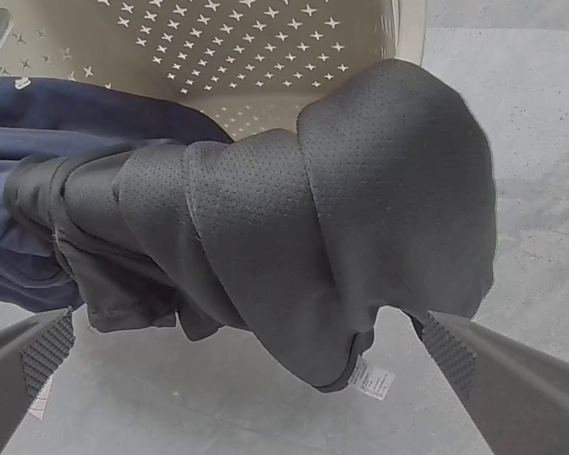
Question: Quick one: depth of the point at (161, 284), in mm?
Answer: 224 mm

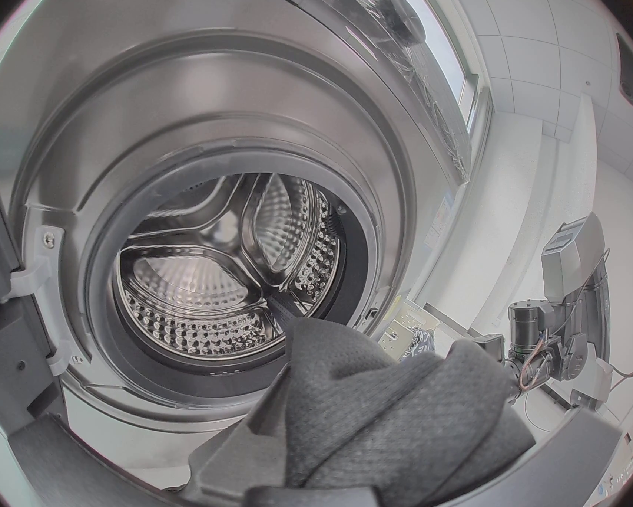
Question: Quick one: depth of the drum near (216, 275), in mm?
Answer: 431 mm

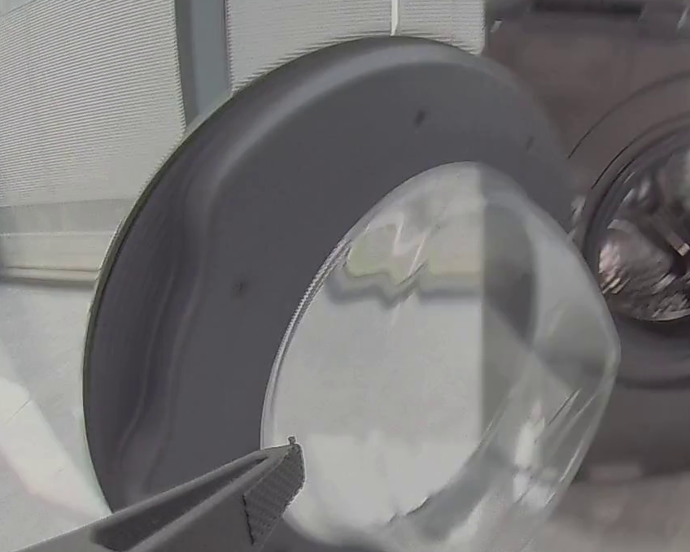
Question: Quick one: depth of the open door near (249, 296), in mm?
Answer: 195 mm

